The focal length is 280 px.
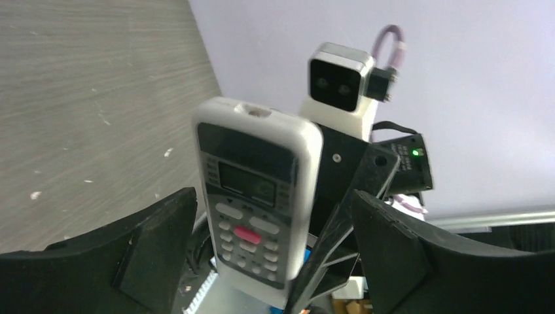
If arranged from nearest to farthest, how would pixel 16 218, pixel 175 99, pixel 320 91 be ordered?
pixel 320 91
pixel 16 218
pixel 175 99

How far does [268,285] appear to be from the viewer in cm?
16.0

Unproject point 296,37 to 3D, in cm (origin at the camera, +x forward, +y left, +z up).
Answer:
(69.4, -4.6, 29.5)

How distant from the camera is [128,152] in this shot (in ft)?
1.495

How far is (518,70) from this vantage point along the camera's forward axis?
2.011ft

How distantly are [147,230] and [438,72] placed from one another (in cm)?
73.4

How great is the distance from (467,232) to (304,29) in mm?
725

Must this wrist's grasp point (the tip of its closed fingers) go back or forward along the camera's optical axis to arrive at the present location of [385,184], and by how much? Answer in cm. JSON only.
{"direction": "forward", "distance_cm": 3.6}

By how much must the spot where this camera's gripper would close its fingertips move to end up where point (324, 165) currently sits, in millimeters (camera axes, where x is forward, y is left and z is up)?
(68, -40, 12)

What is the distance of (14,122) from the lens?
0.319m

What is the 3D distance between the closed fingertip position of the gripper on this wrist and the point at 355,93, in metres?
0.107

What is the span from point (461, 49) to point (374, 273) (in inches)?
27.35

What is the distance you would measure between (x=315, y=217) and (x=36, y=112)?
1.175 feet

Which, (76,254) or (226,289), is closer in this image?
(76,254)

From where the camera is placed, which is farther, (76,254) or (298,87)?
(298,87)

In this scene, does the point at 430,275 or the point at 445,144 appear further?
the point at 445,144

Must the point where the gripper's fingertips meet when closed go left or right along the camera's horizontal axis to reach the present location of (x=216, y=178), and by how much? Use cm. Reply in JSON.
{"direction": "left", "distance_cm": 2.5}

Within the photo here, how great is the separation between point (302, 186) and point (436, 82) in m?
0.686

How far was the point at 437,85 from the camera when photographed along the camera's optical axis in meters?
0.664

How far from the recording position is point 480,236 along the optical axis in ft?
2.694

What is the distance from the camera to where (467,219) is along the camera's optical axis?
76.9 centimetres

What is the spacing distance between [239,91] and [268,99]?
3.35 inches

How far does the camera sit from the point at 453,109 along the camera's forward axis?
0.677 meters

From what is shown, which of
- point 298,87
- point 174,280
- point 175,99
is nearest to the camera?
point 174,280

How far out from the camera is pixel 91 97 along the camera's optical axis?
410mm

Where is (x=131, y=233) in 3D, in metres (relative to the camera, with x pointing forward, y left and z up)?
(0.084, 0.043, -0.023)

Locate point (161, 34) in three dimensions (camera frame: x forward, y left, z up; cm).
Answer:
(58.2, 24.0, 25.6)
